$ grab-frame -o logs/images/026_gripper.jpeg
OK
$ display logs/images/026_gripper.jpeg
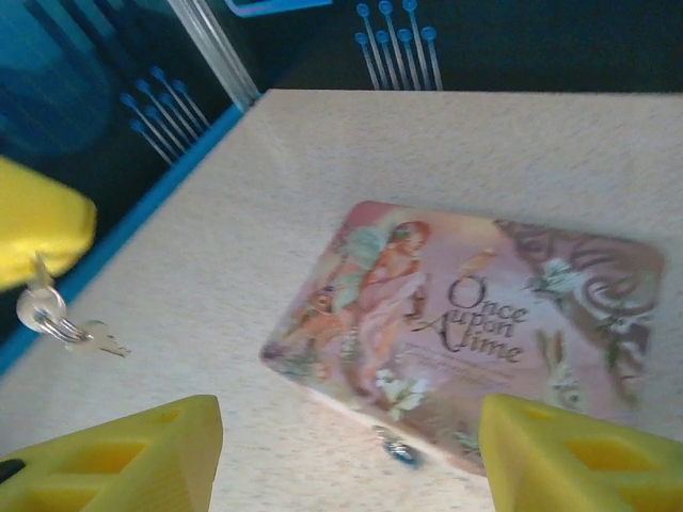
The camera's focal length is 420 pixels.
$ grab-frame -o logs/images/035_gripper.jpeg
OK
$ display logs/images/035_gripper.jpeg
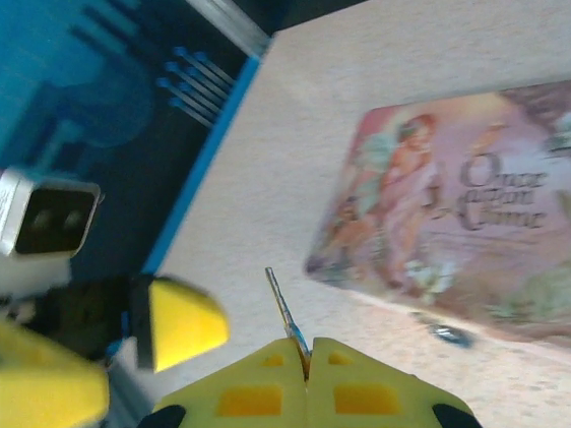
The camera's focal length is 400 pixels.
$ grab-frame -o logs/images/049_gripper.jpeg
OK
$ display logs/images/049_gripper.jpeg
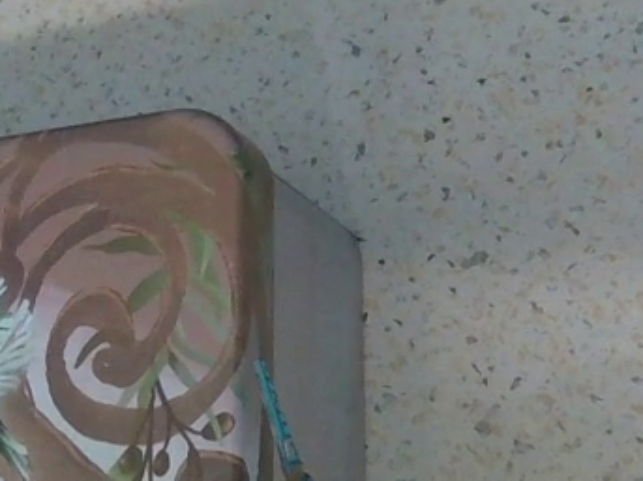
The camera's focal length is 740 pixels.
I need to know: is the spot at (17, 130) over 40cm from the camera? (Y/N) N.
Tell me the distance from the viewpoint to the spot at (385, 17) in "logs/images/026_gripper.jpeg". About 56.5cm.
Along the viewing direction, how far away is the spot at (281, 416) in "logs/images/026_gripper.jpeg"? 39.2cm.
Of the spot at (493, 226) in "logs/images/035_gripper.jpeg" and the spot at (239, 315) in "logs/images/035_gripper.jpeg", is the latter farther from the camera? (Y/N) Y.
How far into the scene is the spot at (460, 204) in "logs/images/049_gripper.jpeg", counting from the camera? I'd estimate 20.3cm.
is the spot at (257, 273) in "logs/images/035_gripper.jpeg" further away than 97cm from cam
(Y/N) N.
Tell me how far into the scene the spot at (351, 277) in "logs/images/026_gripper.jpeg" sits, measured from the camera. Depth: 34.7cm.
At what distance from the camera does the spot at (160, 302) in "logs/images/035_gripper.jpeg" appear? The depth is 25.9cm.
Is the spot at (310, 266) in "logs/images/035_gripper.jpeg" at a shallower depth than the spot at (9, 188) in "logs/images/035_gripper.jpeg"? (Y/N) N.
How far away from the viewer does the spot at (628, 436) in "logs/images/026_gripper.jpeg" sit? About 7.0cm from the camera.
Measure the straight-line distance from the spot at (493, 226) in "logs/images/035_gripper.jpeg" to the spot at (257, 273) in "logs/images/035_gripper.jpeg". About 34.0cm apart.
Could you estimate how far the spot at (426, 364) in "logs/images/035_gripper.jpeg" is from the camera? I'd say 33.3cm.
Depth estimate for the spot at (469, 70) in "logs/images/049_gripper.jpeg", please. 21.0cm or so.
